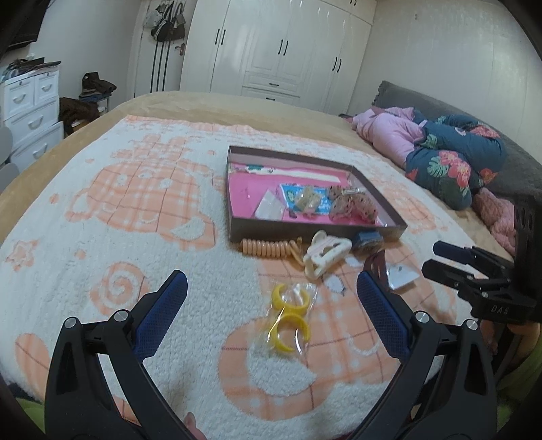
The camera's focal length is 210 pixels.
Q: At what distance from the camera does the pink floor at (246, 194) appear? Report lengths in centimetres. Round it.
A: ~34 cm
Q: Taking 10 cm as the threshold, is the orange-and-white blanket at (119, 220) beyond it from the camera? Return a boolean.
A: true
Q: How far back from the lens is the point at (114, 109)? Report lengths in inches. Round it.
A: ~26 in
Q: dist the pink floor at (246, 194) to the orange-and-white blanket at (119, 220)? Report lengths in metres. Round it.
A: ~0.20 m
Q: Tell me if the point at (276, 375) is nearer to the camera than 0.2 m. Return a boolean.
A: true
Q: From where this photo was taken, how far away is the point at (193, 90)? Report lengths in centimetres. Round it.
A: ~214 cm
